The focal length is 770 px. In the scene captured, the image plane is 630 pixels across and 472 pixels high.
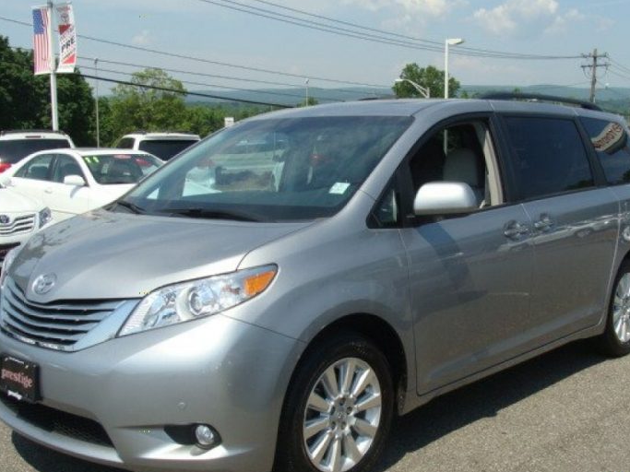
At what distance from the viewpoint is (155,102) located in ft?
245

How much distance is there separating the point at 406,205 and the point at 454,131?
840 millimetres

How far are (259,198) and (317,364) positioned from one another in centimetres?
104

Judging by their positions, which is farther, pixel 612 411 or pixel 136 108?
pixel 136 108

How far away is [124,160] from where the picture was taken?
1169 cm

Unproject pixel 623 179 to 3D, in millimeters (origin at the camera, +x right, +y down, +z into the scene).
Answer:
(2286, -421, 5723)

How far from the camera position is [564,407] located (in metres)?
4.68

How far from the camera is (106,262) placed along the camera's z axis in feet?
11.0

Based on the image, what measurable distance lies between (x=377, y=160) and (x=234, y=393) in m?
1.49

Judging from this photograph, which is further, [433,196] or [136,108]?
[136,108]

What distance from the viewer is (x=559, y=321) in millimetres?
4894

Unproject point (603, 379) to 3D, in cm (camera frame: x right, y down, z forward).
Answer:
(197, 98, 526)

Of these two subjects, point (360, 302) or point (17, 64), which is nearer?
point (360, 302)

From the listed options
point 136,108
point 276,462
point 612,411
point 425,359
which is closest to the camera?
point 276,462

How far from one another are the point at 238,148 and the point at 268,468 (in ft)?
6.93

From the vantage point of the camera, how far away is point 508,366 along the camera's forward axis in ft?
14.9

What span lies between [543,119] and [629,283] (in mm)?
1518

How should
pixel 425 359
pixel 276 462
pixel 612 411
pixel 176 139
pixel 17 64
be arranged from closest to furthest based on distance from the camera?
pixel 276 462, pixel 425 359, pixel 612 411, pixel 176 139, pixel 17 64

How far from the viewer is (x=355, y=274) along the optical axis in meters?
3.49

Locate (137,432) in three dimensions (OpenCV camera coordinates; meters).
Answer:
(-0.70, 0.78, 3.05)

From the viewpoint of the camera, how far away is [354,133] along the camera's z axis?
422 cm

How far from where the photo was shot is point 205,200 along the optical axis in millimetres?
4127

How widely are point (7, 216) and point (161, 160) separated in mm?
5525
